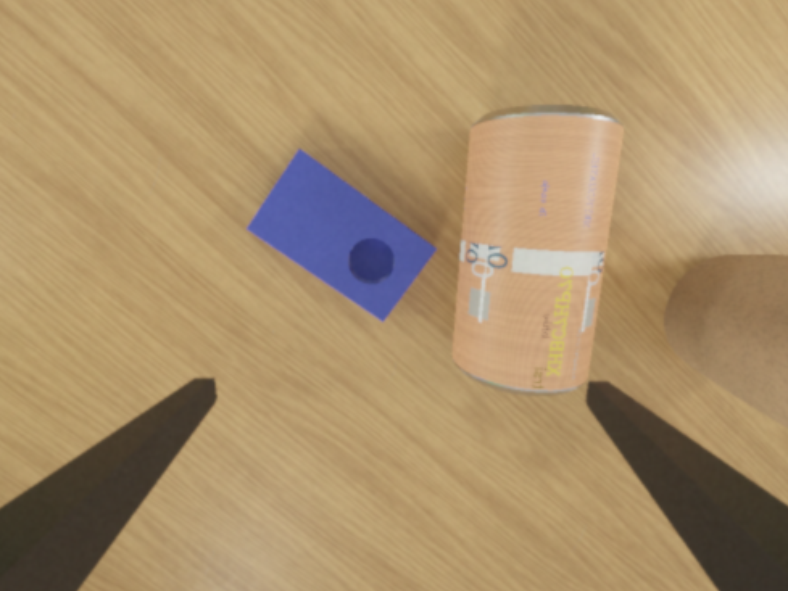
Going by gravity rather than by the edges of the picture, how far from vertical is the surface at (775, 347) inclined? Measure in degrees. 1 deg
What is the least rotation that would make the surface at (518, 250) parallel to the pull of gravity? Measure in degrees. 61 deg
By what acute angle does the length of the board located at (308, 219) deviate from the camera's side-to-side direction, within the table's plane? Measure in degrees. 36 deg
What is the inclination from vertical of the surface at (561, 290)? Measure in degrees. 84 deg
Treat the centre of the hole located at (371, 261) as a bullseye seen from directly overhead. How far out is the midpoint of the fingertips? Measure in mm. 23 mm
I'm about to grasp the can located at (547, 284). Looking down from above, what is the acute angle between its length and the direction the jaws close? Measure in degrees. 87 deg
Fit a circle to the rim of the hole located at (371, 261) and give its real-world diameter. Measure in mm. 25 mm
